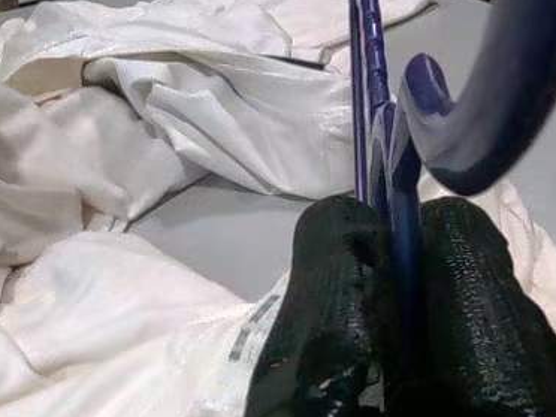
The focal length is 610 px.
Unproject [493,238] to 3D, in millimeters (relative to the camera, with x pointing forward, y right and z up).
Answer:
(75, 27, -4)

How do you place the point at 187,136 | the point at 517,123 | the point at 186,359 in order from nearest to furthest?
the point at 517,123, the point at 186,359, the point at 187,136

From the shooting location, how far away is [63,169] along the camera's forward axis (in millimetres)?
295

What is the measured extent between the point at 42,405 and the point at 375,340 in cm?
16.7

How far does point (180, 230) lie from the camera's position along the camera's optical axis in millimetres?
313

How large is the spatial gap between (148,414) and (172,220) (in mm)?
145

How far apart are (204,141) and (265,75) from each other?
48 mm

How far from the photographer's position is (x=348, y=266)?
0.236 ft

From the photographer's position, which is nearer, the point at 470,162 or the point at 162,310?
the point at 470,162

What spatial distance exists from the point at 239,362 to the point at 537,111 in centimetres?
15.6

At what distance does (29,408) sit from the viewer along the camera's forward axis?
200mm

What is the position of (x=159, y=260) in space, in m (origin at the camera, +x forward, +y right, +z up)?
(0.260, -0.049, -0.021)

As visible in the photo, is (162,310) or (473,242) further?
(162,310)

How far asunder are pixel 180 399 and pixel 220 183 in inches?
6.66

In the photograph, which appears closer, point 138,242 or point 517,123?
point 517,123

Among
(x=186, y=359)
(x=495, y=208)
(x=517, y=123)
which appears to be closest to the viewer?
(x=517, y=123)

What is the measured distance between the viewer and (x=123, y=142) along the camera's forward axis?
348mm

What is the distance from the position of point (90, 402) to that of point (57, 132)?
0.543 ft

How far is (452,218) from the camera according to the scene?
77mm

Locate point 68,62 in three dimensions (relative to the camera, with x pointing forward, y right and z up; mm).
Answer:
(373, -123, 87)

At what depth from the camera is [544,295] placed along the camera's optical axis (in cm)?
21.1

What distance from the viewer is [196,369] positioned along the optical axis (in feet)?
0.650

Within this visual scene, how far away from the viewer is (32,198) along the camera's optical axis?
0.277m
